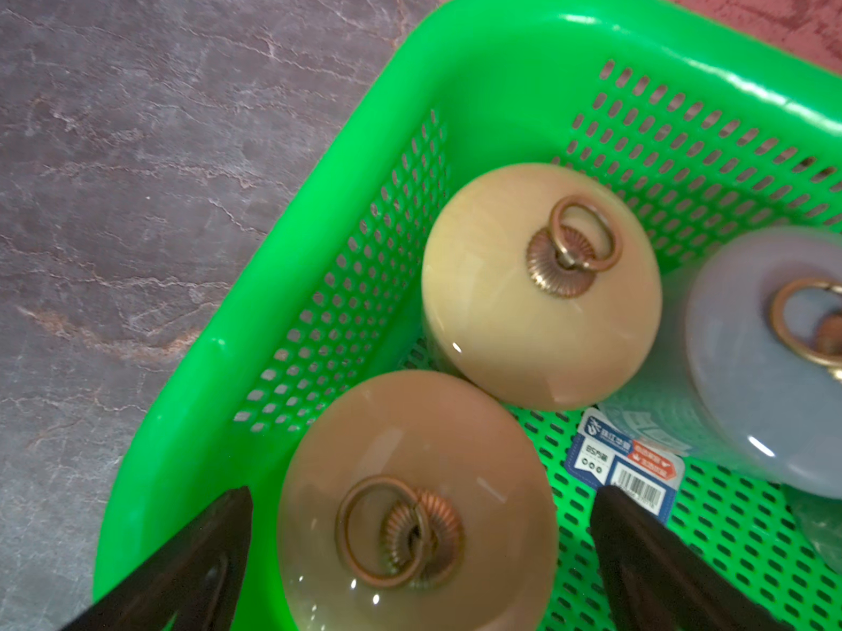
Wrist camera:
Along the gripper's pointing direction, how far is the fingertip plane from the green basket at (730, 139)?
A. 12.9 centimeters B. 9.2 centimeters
B

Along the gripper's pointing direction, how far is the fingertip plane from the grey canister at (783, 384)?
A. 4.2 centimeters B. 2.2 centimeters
B

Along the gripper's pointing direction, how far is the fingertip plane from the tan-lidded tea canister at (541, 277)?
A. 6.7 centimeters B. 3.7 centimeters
B

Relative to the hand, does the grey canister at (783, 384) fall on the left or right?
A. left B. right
B

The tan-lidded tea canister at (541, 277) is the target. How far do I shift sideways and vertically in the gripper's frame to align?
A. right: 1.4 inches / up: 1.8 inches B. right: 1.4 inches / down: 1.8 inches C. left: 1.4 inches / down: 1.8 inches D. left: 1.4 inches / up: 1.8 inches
A

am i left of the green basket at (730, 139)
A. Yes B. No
A

